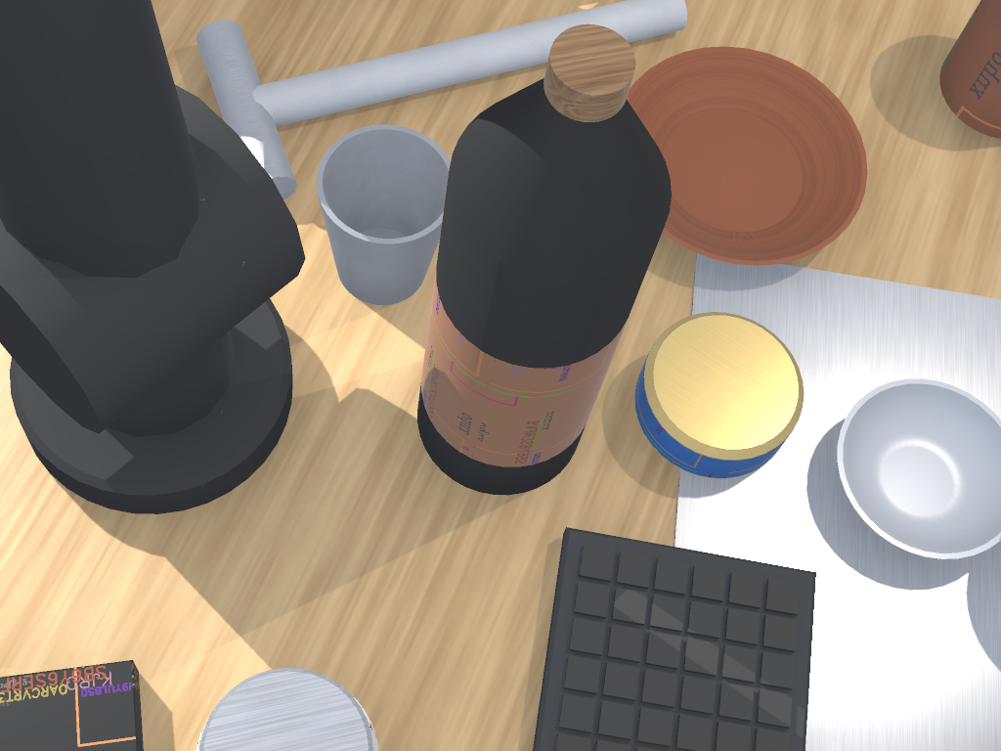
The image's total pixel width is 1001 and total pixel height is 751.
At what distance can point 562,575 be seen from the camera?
0.741m

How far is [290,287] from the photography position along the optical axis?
0.810 metres

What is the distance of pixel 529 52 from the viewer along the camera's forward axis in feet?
2.851

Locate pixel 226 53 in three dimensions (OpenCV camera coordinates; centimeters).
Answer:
(-15.5, -18.2, 83.9)

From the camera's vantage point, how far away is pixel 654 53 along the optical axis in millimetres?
903

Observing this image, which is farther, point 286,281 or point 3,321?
point 286,281

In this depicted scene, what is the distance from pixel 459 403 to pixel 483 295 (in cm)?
10.8

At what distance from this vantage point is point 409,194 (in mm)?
797

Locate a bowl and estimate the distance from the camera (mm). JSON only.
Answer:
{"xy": [924, 467], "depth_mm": 797}

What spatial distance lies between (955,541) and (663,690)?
181 millimetres

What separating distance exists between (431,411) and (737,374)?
0.539 feet

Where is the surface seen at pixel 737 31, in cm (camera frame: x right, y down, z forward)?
(14.6, -21.2, 91.7)

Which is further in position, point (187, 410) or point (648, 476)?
point (648, 476)

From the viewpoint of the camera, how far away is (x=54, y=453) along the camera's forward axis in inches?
28.34

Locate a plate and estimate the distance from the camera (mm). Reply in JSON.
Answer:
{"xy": [751, 154], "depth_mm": 872}

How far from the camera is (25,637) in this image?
2.348 ft

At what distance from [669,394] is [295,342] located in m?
0.201

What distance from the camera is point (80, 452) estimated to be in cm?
72.1

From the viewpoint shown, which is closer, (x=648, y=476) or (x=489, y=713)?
(x=489, y=713)
